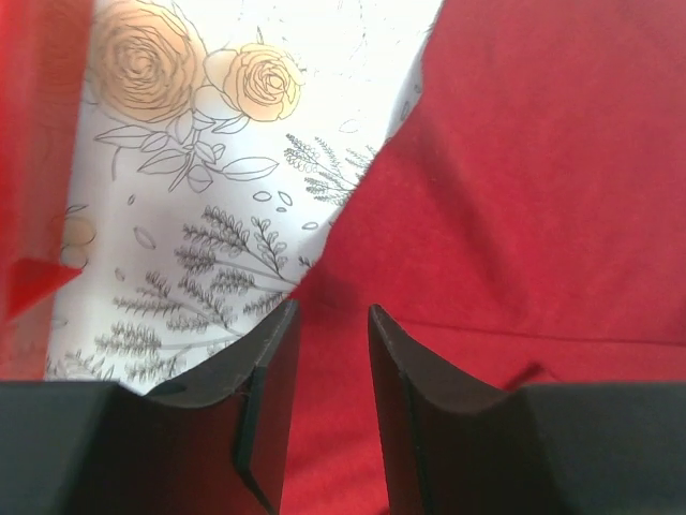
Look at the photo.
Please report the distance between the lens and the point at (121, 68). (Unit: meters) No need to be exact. 0.14 m from the camera.
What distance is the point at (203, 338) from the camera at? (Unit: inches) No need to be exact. Somewhere near 7 in.
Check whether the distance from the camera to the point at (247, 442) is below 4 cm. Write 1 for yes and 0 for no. 0
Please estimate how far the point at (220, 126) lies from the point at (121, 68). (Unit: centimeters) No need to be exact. roughly 4 cm
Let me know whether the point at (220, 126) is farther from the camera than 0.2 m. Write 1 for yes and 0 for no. 0
